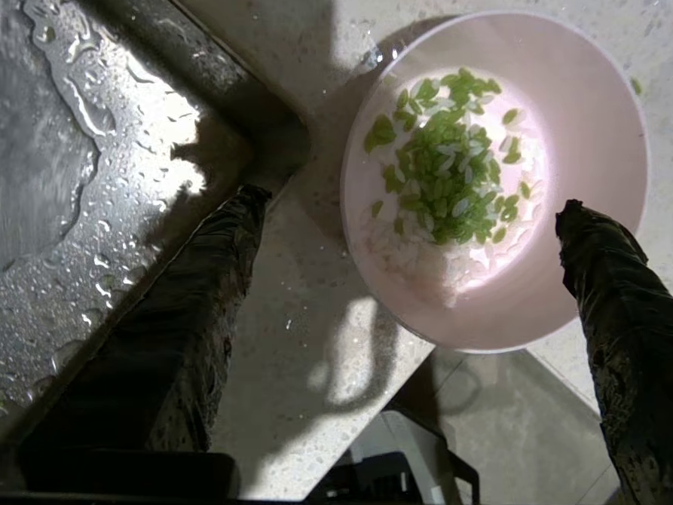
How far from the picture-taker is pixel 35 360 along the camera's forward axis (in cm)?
40.7

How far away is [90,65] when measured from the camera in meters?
0.37

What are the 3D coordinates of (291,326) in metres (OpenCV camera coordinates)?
(-0.020, 0.034, 0.231)

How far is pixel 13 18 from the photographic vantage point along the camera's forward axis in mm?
355

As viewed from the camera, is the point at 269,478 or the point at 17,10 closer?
the point at 269,478

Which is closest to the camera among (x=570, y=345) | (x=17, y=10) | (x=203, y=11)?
(x=203, y=11)

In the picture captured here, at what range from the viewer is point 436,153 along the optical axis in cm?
21.9

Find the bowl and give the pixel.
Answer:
[577, 126]

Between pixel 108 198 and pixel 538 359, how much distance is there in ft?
1.08

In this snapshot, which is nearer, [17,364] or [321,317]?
[321,317]

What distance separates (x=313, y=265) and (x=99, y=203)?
0.794ft

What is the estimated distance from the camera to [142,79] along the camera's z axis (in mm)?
376

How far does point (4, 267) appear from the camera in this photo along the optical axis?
15.35 inches

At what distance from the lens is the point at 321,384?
238mm

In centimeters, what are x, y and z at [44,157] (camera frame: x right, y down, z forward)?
(-21.8, -7.2, 37.8)

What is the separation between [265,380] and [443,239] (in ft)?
0.35

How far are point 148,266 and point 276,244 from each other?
221mm

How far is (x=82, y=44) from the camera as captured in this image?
36.5 centimetres
